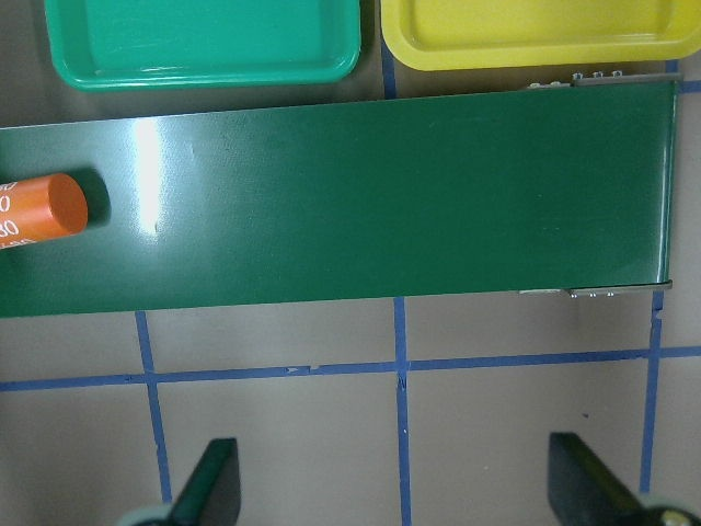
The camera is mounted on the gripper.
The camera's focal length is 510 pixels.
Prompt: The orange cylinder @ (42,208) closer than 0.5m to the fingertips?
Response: yes

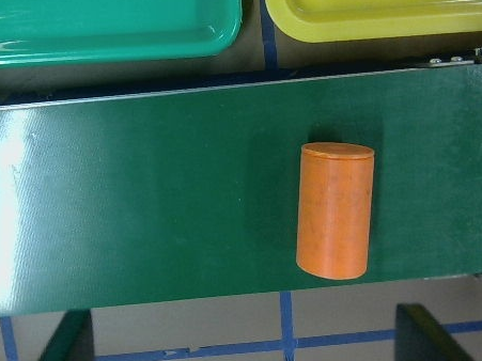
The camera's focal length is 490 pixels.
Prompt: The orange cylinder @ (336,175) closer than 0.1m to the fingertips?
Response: no

